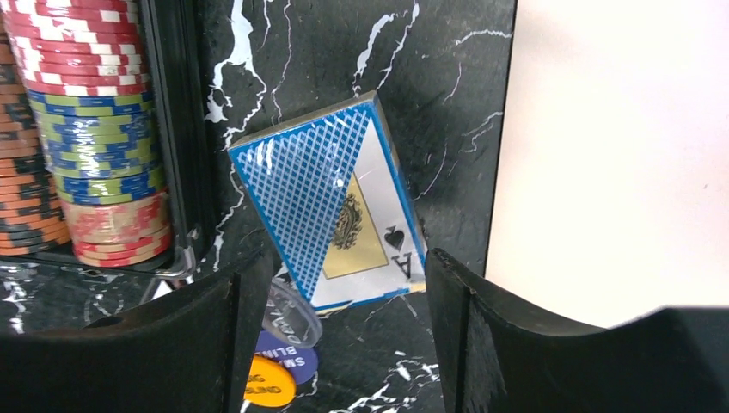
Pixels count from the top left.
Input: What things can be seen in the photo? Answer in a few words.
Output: Poker chips in a black tray, a card deck, loose discs, a dark marbled surface, a pale panel, black gripper fingers
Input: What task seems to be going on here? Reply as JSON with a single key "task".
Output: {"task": "picking up the deck of cards"}
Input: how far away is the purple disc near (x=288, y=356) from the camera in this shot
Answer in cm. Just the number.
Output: 22.8
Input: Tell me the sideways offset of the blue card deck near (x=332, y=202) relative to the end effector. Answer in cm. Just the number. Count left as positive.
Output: 0.6
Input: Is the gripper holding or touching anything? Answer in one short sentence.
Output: The gripper's fingers are open and don't appear to be holding anything.
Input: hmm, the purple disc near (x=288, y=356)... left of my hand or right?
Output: left
